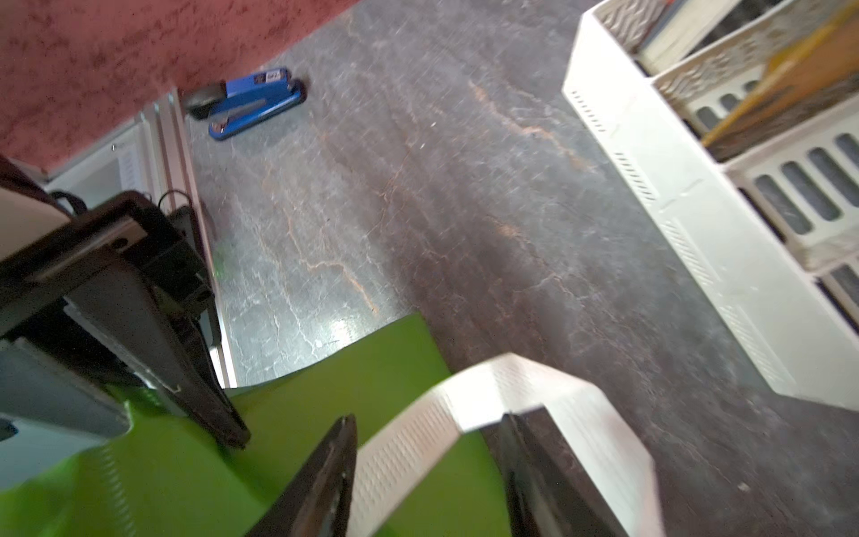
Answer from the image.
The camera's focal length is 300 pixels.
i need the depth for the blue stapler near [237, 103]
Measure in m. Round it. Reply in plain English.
The blue stapler near [237, 103] has a depth from the camera of 0.41 metres.
